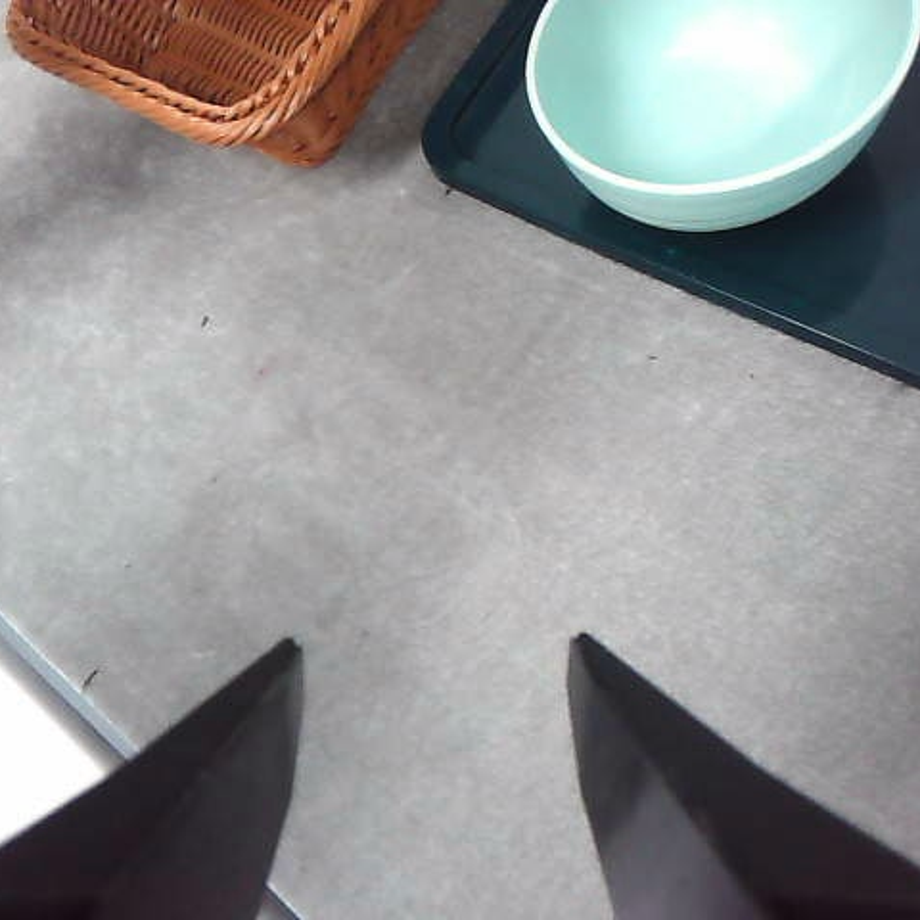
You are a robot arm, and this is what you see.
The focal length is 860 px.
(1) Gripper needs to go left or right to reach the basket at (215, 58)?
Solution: left
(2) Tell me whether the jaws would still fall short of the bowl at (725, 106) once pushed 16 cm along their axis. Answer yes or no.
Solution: yes
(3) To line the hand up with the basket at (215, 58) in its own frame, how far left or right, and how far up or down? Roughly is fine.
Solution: left 11 cm and up 10 cm
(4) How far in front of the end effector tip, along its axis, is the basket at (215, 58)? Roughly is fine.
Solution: 36 cm
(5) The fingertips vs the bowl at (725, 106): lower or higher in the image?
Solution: lower
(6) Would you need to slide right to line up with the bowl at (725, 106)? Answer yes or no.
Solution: yes
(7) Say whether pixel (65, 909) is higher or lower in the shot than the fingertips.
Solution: lower
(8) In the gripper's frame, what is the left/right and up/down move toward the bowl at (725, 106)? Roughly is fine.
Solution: right 11 cm and up 8 cm
